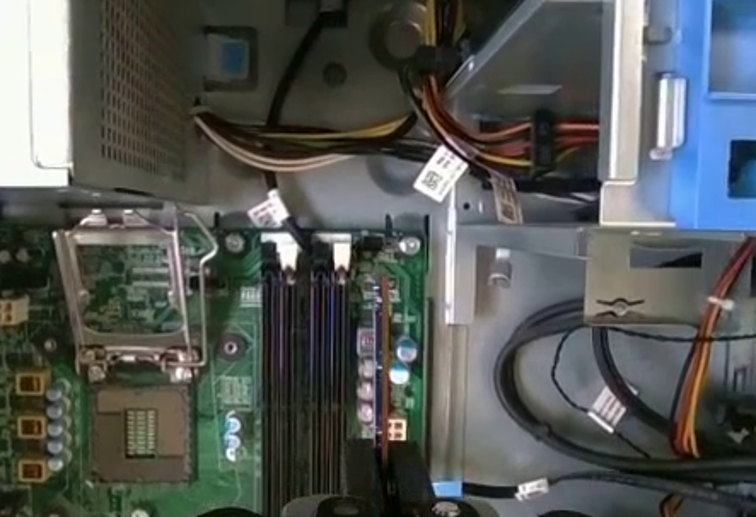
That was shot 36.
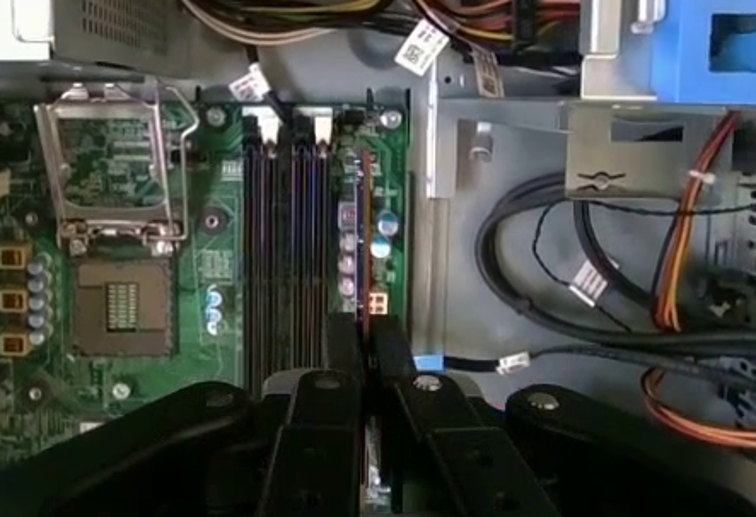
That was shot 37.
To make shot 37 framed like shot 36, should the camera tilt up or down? Up
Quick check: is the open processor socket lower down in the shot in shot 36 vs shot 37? Yes
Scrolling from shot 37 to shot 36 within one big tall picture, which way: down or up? Up
